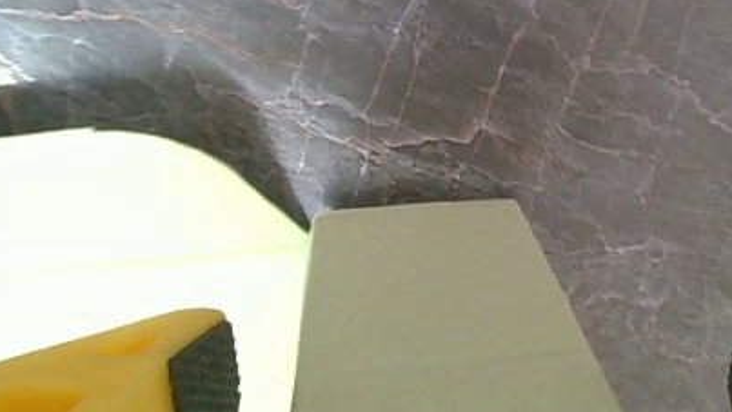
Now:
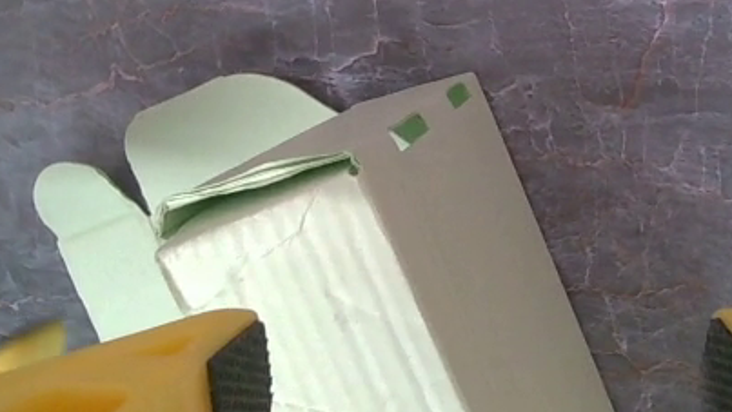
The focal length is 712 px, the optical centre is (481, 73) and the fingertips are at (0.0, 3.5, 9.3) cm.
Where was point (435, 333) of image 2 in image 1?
out of view
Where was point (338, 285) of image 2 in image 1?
out of view
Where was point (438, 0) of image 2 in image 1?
[596, 108]
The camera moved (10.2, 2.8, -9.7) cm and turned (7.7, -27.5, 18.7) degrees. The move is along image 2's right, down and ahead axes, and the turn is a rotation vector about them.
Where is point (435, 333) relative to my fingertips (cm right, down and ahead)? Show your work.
Same point in image 1: out of view, so can't triangulate
Depth ≈ 11.8 cm
Right of the camera = (x − centre x) × depth ÷ focal length = (435 − 481) × 11.8 ÷ 712 = -0.8 cm
Down from the camera = (y − centre y) × depth ÷ focal length = (333 − 73) × 11.8 ÷ 712 = 4.3 cm
Offset = (right, down, depth) − fingertips = (-0.8, 4.3, 11.8) − (0.0, 3.5, 9.3) = (-0.8, 0.8, 2.5) cm
Would the fingertips close on that exact spot? no
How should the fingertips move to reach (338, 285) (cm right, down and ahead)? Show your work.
Same point in image 1: out of view, so can't triangulate
Depth ≈ 11.6 cm
Right of the camera = (x − centre x) × depth ÷ focal length = (338 − 481) × 11.6 ÷ 712 = -2.3 cm
Down from the camera = (y − centre y) × depth ÷ focal length = (285 − 73) × 11.6 ÷ 712 = 3.5 cm
Offset = (right, down, depth) − fingertips = (-2.3, 3.5, 11.6) − (0.0, 3.5, 9.3) = (-2.3, 0.0, 2.3) cm
Would the fingertips close on that exact spot? no
